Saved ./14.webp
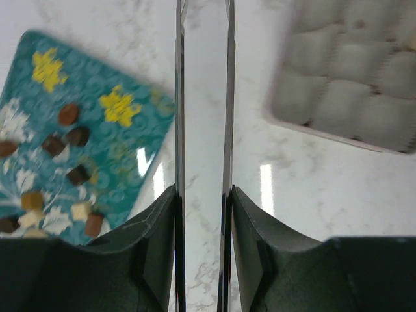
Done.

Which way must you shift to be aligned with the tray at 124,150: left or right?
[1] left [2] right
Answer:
1
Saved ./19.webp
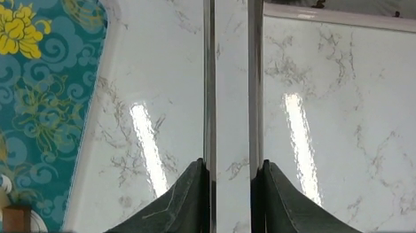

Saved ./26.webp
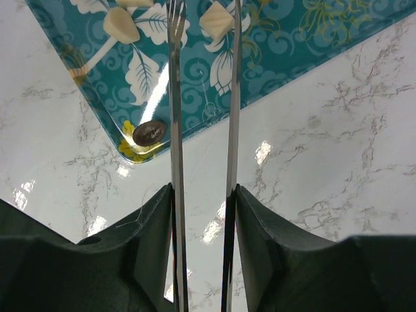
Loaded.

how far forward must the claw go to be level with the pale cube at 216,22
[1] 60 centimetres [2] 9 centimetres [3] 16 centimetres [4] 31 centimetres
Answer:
3
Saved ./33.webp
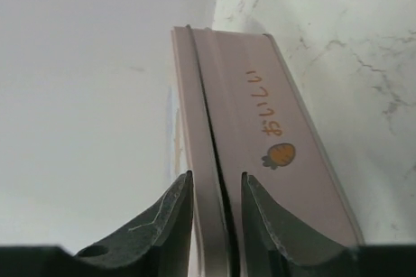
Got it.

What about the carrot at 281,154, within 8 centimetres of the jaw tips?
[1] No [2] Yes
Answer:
2
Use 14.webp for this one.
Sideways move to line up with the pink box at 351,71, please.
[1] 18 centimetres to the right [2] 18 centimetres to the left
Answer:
1
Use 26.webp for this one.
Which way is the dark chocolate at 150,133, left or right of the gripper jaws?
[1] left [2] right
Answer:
1
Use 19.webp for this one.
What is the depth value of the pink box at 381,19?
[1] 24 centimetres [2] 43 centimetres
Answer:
1
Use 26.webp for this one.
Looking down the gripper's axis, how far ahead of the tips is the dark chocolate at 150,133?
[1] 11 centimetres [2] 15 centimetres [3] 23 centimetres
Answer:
1
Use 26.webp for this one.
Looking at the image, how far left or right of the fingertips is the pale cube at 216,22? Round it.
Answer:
1 centimetre to the right
